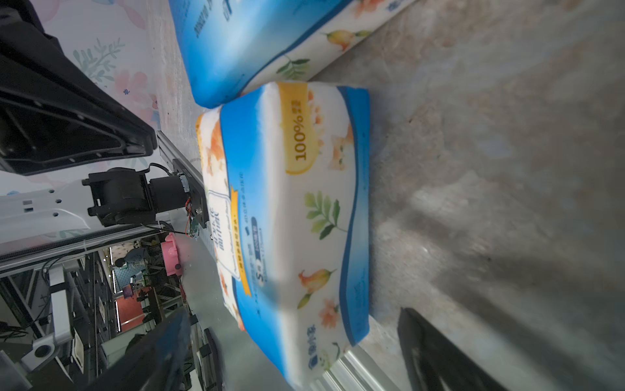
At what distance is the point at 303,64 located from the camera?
0.117m

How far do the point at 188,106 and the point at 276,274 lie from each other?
358mm

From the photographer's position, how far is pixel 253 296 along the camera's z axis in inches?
4.92

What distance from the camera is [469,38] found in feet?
0.275

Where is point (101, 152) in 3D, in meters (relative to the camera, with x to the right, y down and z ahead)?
(-0.130, -0.027, 0.144)

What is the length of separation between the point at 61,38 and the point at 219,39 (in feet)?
2.169

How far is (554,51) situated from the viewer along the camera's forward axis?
6.9 cm

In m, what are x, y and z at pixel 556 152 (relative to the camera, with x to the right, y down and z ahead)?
(0.086, -0.013, 0.073)

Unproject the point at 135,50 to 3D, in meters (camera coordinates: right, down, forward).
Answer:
(-0.416, -0.345, 0.559)

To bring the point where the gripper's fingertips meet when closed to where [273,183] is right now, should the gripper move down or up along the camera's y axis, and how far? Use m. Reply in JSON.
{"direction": "up", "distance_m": 0.055}

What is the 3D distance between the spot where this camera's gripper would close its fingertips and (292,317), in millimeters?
10

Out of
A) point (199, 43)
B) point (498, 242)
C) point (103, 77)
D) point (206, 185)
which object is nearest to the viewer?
point (498, 242)

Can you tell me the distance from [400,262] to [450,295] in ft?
0.086

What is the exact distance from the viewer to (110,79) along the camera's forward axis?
1.799 ft

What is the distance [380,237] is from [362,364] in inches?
3.93

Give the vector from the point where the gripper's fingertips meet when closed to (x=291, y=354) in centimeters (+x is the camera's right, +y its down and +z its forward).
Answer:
(-0.4, 2.2, 1.2)

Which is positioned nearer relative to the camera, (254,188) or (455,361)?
(455,361)

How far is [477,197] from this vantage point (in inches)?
3.61

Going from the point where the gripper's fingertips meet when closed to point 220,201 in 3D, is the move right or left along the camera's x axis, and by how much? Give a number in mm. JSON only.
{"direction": "left", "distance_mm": 50}

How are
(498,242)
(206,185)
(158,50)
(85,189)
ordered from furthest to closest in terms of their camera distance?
(158,50), (85,189), (206,185), (498,242)

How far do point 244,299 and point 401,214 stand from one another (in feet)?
0.342

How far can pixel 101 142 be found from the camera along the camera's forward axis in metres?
0.142

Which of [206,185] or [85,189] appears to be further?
[85,189]

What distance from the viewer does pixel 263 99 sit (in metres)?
0.089

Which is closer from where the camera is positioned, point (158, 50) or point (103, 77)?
point (158, 50)

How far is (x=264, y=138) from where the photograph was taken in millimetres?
92

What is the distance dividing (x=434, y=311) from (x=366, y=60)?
0.129 metres
